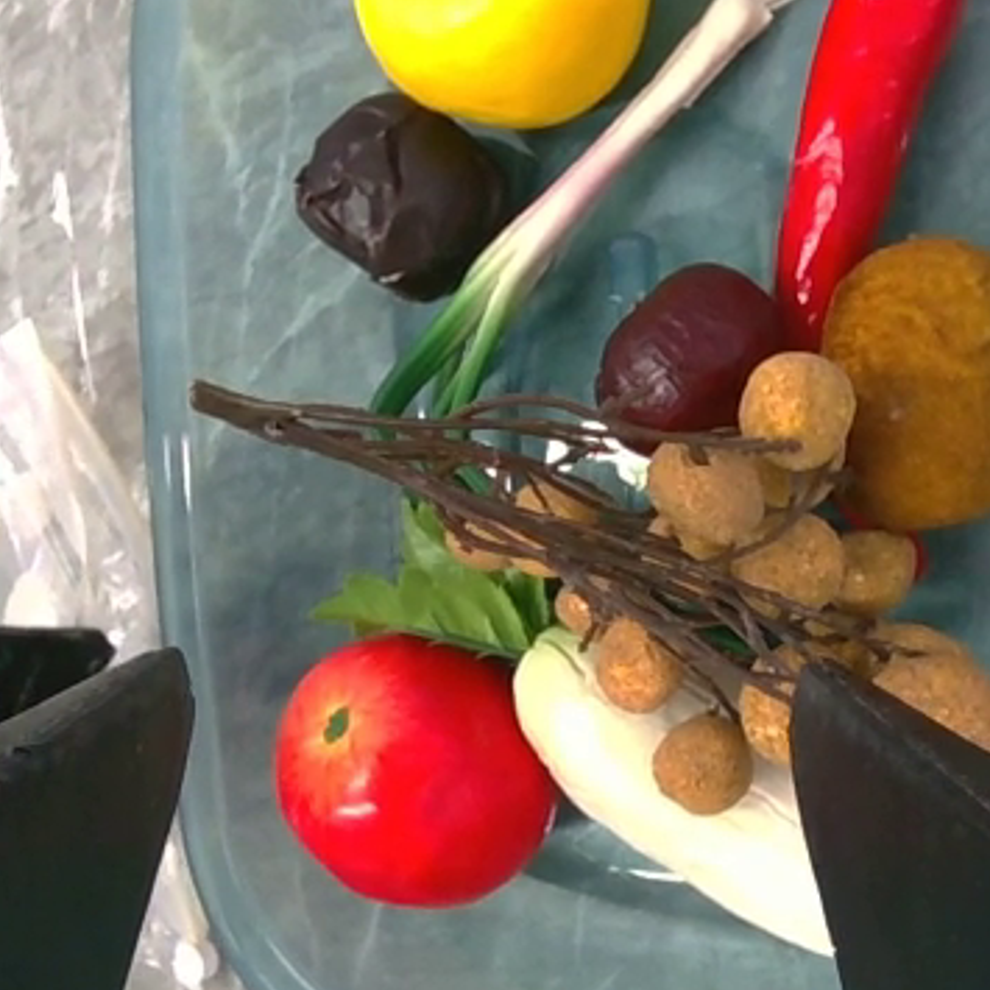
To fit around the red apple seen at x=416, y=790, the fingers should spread 70 millimetres.
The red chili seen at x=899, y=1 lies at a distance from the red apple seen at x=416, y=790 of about 227 millimetres.
